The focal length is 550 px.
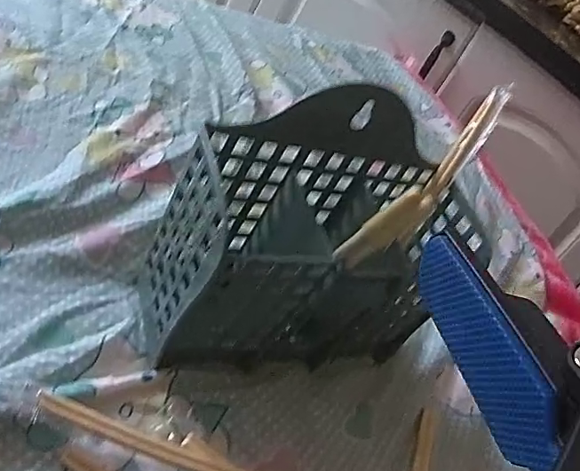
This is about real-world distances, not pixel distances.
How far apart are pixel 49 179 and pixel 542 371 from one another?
0.320 metres

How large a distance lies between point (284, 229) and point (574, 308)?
42.2 centimetres

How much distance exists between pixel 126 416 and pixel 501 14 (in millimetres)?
730

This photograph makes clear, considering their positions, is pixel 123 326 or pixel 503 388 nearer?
pixel 503 388

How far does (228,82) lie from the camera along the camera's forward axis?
52.4 cm

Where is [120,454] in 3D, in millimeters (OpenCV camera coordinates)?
(-77, 114, 251)

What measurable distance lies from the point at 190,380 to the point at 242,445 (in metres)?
0.048

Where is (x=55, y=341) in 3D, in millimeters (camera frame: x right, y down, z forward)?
(-120, 61, 270)

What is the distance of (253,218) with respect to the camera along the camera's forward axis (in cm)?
32.4

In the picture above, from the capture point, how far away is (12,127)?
349mm

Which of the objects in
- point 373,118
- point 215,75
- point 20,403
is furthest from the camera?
point 215,75

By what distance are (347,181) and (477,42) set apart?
0.570 meters

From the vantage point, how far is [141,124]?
1.375ft

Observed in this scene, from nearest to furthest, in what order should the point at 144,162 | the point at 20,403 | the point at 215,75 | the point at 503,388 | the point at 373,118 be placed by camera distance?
the point at 503,388 < the point at 20,403 < the point at 373,118 < the point at 144,162 < the point at 215,75

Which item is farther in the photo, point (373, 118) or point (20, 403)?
point (373, 118)

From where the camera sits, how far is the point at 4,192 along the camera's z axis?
308 millimetres

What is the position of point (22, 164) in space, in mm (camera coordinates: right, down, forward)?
(-178, -42, 334)

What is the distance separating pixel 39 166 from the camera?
1.117 feet

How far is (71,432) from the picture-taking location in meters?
0.244

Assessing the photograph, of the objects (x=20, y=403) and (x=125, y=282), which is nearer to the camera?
(x=20, y=403)

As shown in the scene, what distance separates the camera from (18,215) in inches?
11.77

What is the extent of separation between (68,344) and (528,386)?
245mm

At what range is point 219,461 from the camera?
0.269m
